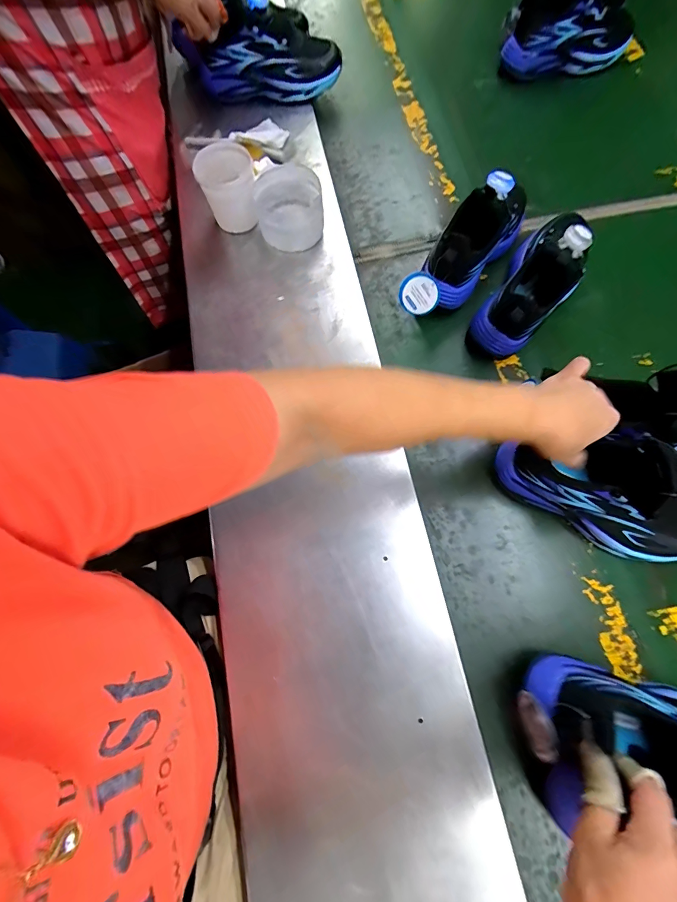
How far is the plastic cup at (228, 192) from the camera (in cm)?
53.4
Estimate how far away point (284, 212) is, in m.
0.497
